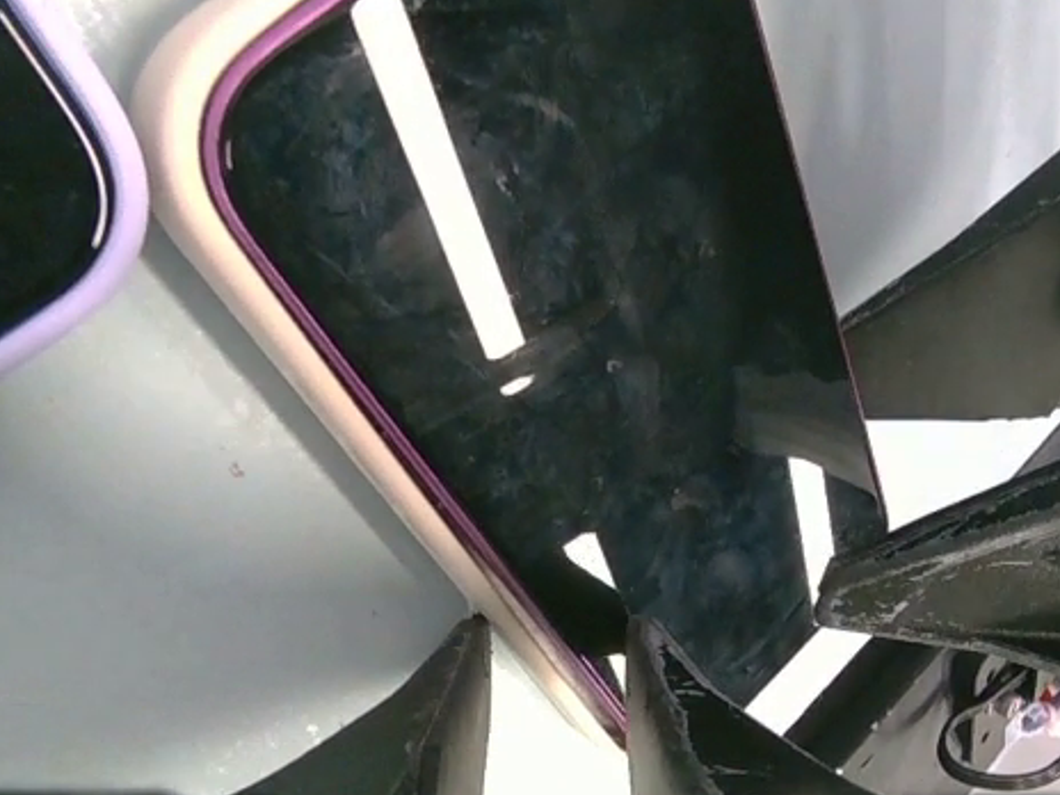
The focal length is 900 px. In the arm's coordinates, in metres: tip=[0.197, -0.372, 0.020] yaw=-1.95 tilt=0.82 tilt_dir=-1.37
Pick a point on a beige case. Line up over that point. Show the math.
Beige case: pixel (174, 87)
Going straight down, the gripper lands at: (554, 636)
Offset right in the image ≈ -0.046 m
Offset up in the image ≈ 0.083 m
Image right, in the arm's axes = (cos(yaw), sin(yaw)) = (cos(-1.95), sin(-1.95)) = (-0.370, -0.929)
Image up, in the arm's axes = (-sin(yaw), cos(yaw)) = (0.929, -0.370)
Move = offset right × image right + offset up × image up = -0.046 × (-0.370, -0.929) + 0.083 × (0.929, -0.370) = (0.094, 0.012) m
Goal = tip + move = (0.197, -0.372) + (0.094, 0.012) = (0.291, -0.360) m
Distance to move = √(0.094² + 0.012²) = 0.095 m
Lined up before moving (within 0.02 m)? 0.095 ≥ 0.02, so no
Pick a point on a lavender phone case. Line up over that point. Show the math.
Lavender phone case: pixel (58, 42)
Going straight down, the gripper lands at: (554, 636)
Offset right in the image ≈ -0.056 m
Offset up in the image ≈ 0.086 m
Image right, in the arm's axes = (cos(yaw), sin(yaw)) = (cos(-1.95), sin(-1.95)) = (-0.370, -0.929)
Image up, in the arm's axes = (-sin(yaw), cos(yaw)) = (0.929, -0.370)
Move = offset right × image right + offset up × image up = -0.056 × (-0.370, -0.929) + 0.086 × (0.929, -0.370) = (0.101, 0.020) m
Goal = tip + move = (0.197, -0.372) + (0.101, 0.020) = (0.298, -0.352) m
Distance to move = √(0.101² + 0.020²) = 0.103 m
Lined up before moving (within 0.02 m)? 0.103 ≥ 0.02, so no
